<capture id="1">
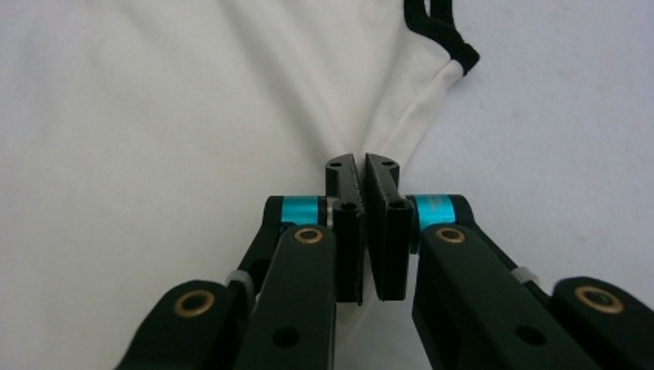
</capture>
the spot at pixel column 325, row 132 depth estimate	0.113 m
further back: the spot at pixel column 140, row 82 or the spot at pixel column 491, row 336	the spot at pixel column 140, row 82
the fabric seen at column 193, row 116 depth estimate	0.133 m
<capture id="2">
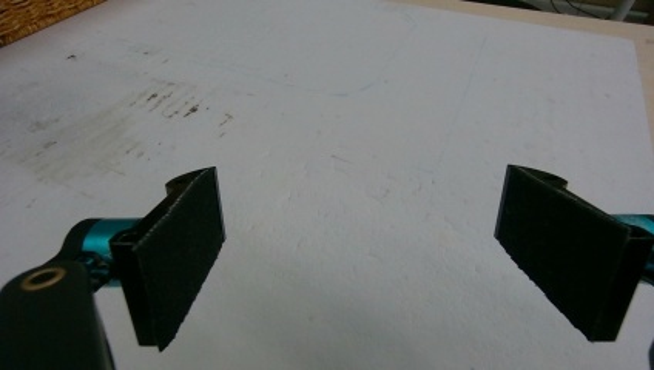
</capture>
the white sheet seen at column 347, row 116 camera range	0.252 m
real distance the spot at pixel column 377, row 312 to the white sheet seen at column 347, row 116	0.147 m
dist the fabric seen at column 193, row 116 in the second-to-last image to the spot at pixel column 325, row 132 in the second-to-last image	0.057 m
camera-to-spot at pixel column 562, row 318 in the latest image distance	0.150 m
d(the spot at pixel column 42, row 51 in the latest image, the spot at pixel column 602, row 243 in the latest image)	0.475 m
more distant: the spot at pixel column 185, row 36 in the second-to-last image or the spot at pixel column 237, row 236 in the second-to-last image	the spot at pixel column 185, row 36 in the second-to-last image
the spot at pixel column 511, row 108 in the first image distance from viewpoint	0.130 m
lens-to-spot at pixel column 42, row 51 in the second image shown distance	0.348 m
